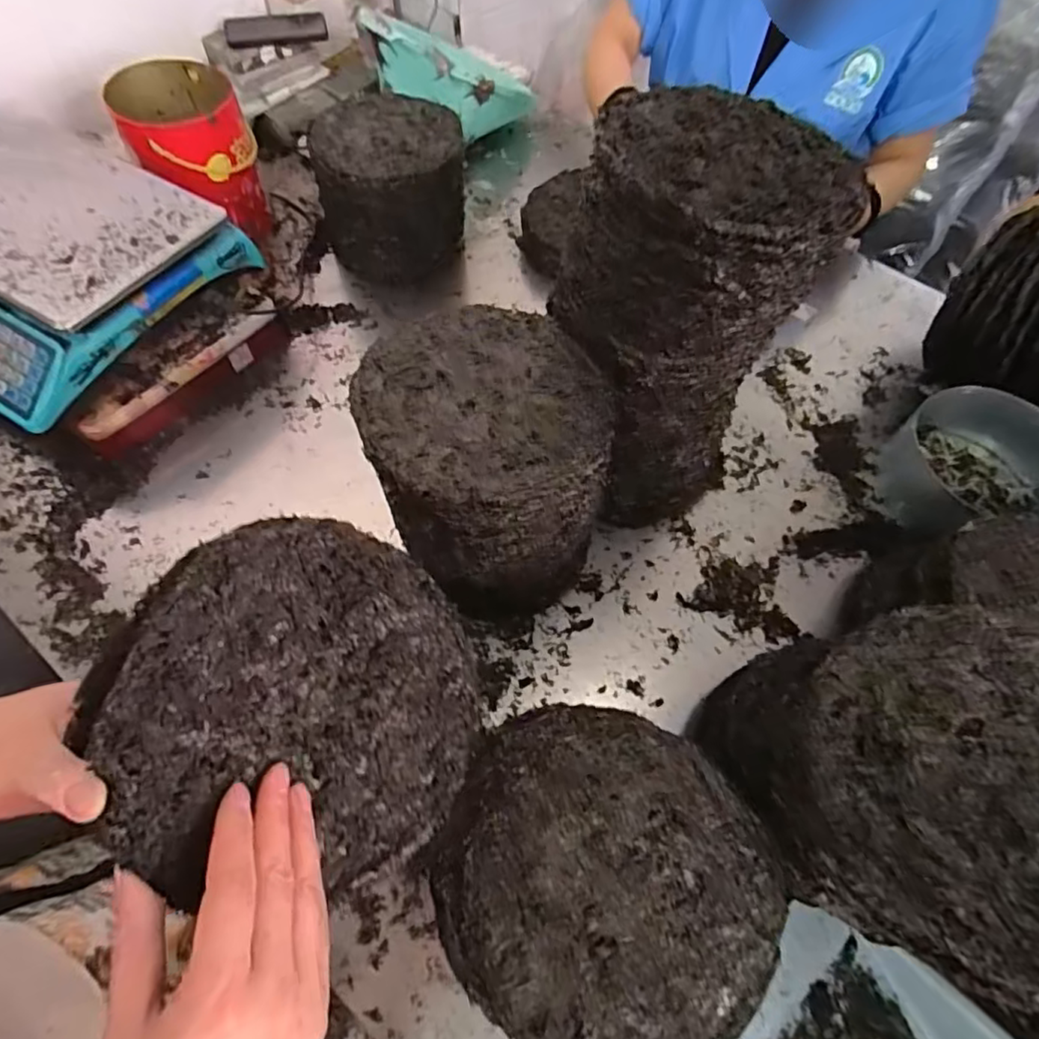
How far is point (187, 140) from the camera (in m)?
0.779
